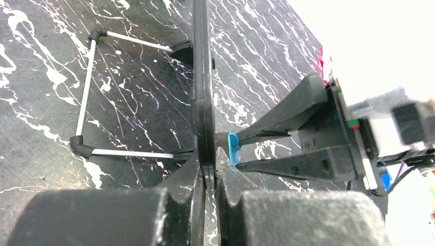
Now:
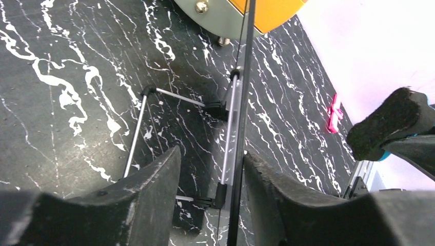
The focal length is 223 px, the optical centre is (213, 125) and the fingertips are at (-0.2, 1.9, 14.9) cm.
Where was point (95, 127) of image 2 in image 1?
[29, 78]
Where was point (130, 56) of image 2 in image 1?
[70, 2]
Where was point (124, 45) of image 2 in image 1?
out of view
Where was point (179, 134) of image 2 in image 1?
[147, 85]
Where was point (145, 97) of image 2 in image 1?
[94, 41]
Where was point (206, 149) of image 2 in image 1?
[185, 102]
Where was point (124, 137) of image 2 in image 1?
[74, 89]
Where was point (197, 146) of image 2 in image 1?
[173, 99]
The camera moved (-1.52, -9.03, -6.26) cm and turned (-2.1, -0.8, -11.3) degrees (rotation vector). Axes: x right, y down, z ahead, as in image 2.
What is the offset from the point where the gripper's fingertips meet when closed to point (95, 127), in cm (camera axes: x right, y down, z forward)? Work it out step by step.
Match in image 1: (29, 78)
Lens distortion: small
Without the rotation = (29, 78) rotated by (2.1, 0.8, 11.3) degrees = (46, 35)
Parallax in y = 35 − 127 = -92 px
Pixels from centre = 35 − 125 = -90 px
Depth = (focal length × move down − pixels from centre × move ahead) ÷ parallax = (223 × (-9.03) − (-90) × (-6.26)) ÷ (-92) = (-2013.69 − 563.4) ÷ (-92) = -2577.09 ÷ (-92) = 28.0 cm
Right of the camera ≈ -15.1 cm
Down from the camera ≈ 0.3 cm
From the fingertips = (right, down, depth) − fingertips = (-15.1, 0.3, 28.0) − (-0.2, 1.9, 14.9) = (-14.9, -1.6, 13.1) cm
Would closing now pinch that exact spot? no
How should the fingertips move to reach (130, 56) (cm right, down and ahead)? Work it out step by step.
Match in image 1: (70, 2)
Lens distortion: small
Without the rotation = (70, 2) rotated by (2.1, 0.8, 11.3) degrees = (99, -34)
Parallax in y = -34 − 56 = -90 px
Pixels from centre = -34 − 125 = -159 px
Depth = (focal length × move down − pixels from centre × move ahead) ÷ parallax = (223 × (-9.03) − (-159) × (-6.26)) ÷ (-90) = (-2013.69 − 995.34) ÷ (-90) = -3009.03 ÷ (-90) = 33.4 cm
Right of the camera = (x − centre x) × depth ÷ focal length = (130 − 213) × 33.4 ÷ 223 = -12.4 cm
Down from the camera = (y − centre y) × depth ÷ focal length = (56 − 125) × 33.4 ÷ 223 = -10.3 cm
From the fingertips = (right, down, depth) − fingertips = (-12.4, -10.3, 33.4) − (-0.2, 1.9, 14.9) = (-12.2, -12.2, 18.5) cm
Would closing now pinch that exact spot? no
